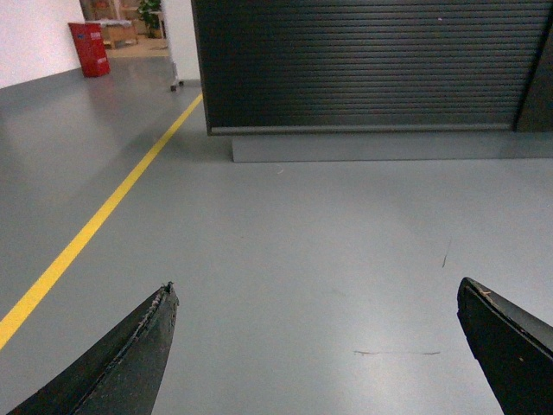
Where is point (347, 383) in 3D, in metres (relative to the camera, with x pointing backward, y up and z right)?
(-0.708, -0.348, 0.127)

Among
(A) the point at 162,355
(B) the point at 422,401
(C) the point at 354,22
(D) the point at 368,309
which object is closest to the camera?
(A) the point at 162,355

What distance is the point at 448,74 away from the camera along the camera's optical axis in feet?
4.653

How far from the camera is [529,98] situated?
1445 millimetres

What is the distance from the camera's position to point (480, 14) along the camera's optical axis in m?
1.302

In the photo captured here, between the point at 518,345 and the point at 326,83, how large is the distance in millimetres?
1474

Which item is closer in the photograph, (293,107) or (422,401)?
(422,401)

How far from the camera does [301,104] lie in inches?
57.97

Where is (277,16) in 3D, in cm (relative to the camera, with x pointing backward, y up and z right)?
(-130.3, 74.3, -3.0)

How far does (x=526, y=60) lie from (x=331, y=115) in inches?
31.52

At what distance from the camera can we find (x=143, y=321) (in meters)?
0.082

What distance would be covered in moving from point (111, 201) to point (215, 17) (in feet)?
2.640

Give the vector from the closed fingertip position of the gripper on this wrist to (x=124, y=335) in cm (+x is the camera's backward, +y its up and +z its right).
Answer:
(2.3, -0.5, -4.5)

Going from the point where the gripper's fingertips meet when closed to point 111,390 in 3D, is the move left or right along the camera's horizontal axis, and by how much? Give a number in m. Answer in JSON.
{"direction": "left", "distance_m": 0.044}

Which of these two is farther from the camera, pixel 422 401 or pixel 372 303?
pixel 372 303

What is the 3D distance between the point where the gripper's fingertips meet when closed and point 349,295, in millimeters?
851

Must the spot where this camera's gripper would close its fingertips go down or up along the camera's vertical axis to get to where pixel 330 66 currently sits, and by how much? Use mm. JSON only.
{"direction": "up", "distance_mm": 618}

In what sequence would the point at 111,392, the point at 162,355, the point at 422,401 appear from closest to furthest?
the point at 111,392 → the point at 162,355 → the point at 422,401

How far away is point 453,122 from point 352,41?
1.860 ft

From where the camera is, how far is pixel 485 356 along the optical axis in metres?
0.088

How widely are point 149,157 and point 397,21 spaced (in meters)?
1.252

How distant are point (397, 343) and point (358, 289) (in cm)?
18.4

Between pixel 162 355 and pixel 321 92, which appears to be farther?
pixel 321 92

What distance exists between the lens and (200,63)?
4.533ft

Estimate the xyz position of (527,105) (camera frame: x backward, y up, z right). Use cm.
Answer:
(-146.0, 45.6, 102.1)

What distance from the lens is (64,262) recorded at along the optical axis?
1.033 m

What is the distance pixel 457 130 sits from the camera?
5.020 ft
